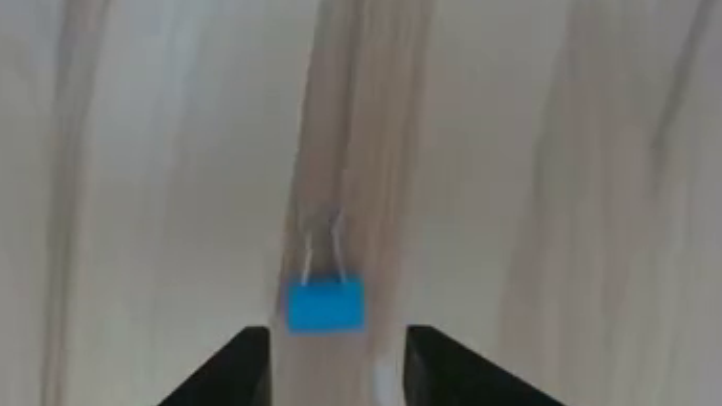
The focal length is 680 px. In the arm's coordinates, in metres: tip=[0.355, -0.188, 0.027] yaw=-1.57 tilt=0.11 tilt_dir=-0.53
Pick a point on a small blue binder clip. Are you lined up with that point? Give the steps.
Small blue binder clip: at (323, 304)
Going straight down, the gripper lands at: (310, 285)
Gap right in the image: about 0.003 m
Gap up in the image: about -0.004 m
Image right, in the arm's axes = (cos(yaw), sin(yaw)) = (cos(-1.57), sin(-1.57)) = (0.001, -1.000)
Image up, in the arm's axes = (-sin(yaw), cos(yaw)) = (1.000, 0.001)
Move = gap right * image right + gap up * image up = 0.003 * (0.001, -1.000) + (-0.004) * (1.000, 0.001) = (-0.004, -0.003) m
Goal = tip + move = (0.355, -0.188) + (-0.004, -0.003) = (0.351, -0.191) m
Length of the move = sqrt((-0.004)^2 + (-0.003)^2) = 0.005 m
Lined up (within 0.02 m)? 0.005 < 0.02, so yes
